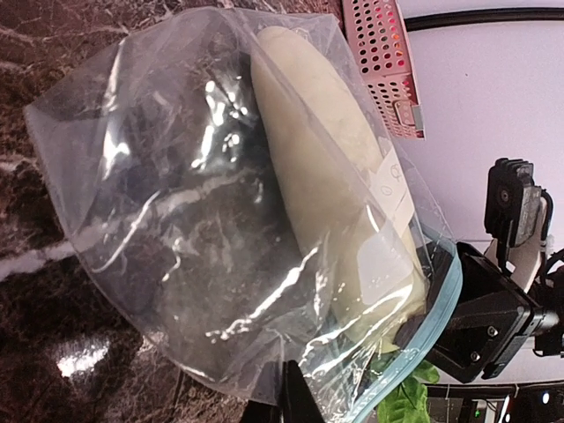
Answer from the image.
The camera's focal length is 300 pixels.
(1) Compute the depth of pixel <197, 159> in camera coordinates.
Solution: 12 centimeters.
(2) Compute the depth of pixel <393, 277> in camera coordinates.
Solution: 14 centimeters.
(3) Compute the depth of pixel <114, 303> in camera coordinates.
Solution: 8 centimeters.
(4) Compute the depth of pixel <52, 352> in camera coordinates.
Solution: 6 centimeters.
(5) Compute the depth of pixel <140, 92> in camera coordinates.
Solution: 10 centimeters.
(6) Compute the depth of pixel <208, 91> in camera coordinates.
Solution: 13 centimeters.
